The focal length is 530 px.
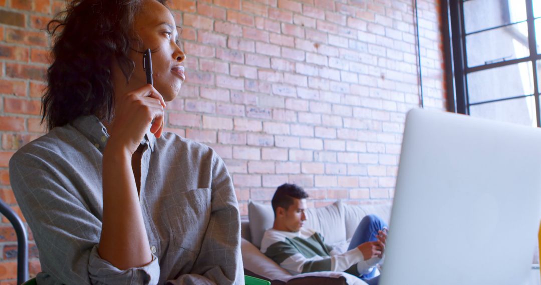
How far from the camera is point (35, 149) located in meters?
1.14

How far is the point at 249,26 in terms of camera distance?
11.2 ft

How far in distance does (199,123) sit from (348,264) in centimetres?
117

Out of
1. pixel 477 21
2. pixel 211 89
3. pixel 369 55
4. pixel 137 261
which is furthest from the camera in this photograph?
pixel 477 21

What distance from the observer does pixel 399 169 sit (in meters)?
0.79

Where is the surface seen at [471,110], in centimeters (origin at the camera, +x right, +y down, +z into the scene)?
(186, -30, 493)

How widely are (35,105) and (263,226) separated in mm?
1316

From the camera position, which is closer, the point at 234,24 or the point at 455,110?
the point at 234,24

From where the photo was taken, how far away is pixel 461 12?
5.05 metres

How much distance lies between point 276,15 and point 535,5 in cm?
247

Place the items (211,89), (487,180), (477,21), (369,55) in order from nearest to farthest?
(487,180)
(211,89)
(369,55)
(477,21)

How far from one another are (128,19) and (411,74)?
11.7 feet

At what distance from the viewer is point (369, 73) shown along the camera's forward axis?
4.17 metres

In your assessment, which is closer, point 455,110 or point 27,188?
point 27,188

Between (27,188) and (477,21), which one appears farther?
(477,21)

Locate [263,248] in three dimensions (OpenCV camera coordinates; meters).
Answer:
(-0.04, 0.55, 2.77)

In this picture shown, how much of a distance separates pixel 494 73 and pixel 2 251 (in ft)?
13.8

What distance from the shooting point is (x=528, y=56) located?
15.0 feet

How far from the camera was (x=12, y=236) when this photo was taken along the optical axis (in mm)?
2400

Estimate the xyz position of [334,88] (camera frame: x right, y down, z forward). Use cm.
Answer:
(47, -40, 389)

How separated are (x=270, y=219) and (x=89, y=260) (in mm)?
1984

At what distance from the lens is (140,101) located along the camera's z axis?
45.1 inches

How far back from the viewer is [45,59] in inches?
101
